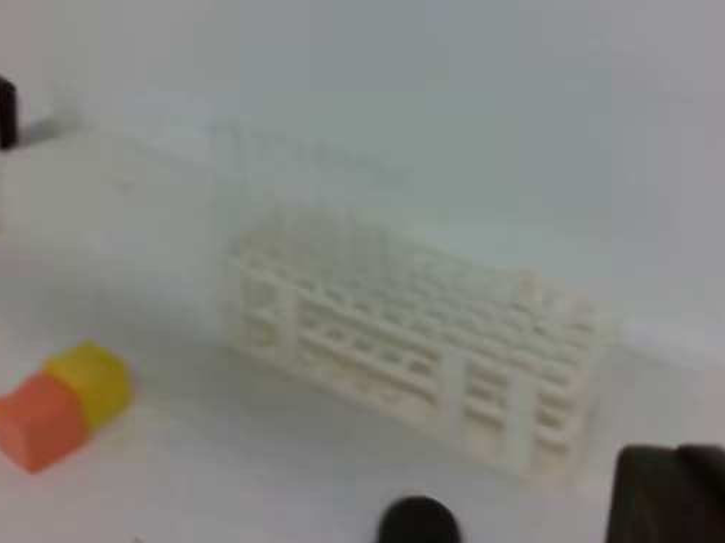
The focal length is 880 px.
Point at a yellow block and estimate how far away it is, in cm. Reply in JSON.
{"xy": [89, 369], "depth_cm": 49.8}
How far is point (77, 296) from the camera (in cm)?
63.4
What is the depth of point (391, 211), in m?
0.698
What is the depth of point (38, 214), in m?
0.752
